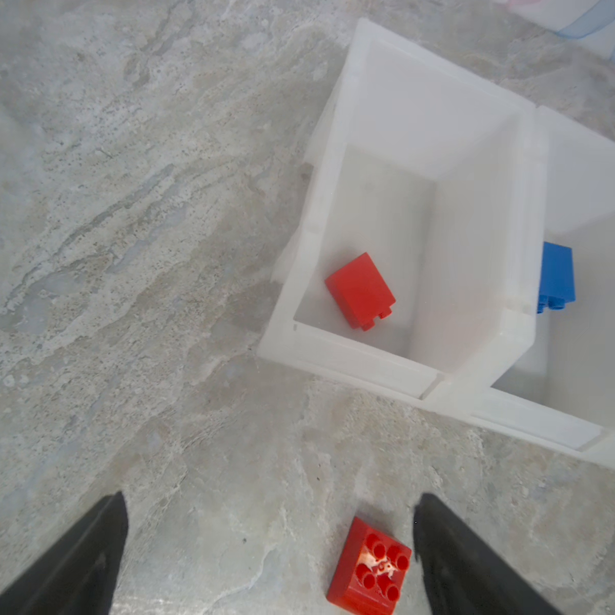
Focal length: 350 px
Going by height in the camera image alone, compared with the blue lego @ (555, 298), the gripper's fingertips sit lower.
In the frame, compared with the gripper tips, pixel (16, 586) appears lower.
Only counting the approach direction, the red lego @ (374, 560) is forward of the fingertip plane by 2 inches.
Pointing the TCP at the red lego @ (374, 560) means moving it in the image down.
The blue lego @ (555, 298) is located 10 inches from the end effector's fingertips.
